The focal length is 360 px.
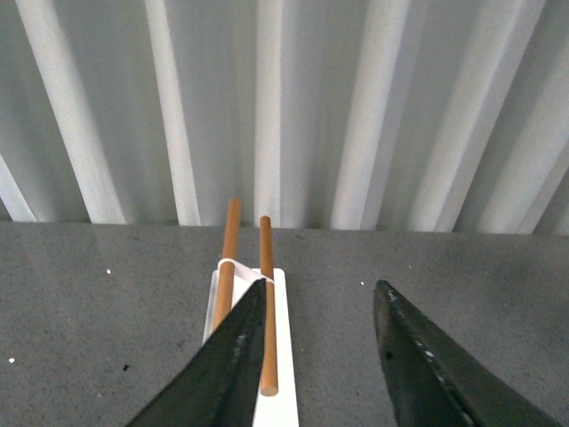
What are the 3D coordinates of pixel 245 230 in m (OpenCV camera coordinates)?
(-0.070, 0.022, 0.652)

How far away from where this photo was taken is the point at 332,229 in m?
0.682

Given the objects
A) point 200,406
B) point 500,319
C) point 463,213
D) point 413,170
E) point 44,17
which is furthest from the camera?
point 463,213

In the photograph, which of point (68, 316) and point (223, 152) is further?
point (223, 152)

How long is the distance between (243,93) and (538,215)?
59.8 cm

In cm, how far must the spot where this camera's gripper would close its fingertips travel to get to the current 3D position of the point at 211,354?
4.0

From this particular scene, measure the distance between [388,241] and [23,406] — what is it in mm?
562

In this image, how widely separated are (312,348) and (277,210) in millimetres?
261

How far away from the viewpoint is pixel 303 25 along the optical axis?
1.522 ft

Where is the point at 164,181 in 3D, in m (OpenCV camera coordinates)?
(-0.213, -0.067, 0.629)

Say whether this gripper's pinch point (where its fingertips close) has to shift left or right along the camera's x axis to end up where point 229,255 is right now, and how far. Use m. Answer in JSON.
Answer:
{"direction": "left", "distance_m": 0.065}

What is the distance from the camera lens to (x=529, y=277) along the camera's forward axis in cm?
58.2

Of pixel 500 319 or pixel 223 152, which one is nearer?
pixel 500 319

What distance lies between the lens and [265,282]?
0.347ft

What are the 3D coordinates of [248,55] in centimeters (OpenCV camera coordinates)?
(-5.1, -23.3, 50.5)

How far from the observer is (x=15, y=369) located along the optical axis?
40.1cm

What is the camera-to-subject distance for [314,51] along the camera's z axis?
1.611ft

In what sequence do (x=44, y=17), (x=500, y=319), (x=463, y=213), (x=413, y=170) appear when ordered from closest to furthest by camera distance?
(x=44, y=17) < (x=500, y=319) < (x=413, y=170) < (x=463, y=213)

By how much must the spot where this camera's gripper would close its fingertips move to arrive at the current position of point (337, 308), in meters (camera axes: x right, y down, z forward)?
(0.067, 0.106, 0.402)

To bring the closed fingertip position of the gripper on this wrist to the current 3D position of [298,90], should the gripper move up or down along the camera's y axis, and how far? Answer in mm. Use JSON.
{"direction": "up", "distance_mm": 207}

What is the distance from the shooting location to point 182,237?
623 mm

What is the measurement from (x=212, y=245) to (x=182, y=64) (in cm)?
28.7

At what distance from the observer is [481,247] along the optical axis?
64.6cm

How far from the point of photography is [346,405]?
1.268 feet

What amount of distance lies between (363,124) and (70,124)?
0.441 metres

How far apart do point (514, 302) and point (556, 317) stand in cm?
5.6

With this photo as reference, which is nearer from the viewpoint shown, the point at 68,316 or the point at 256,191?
the point at 68,316
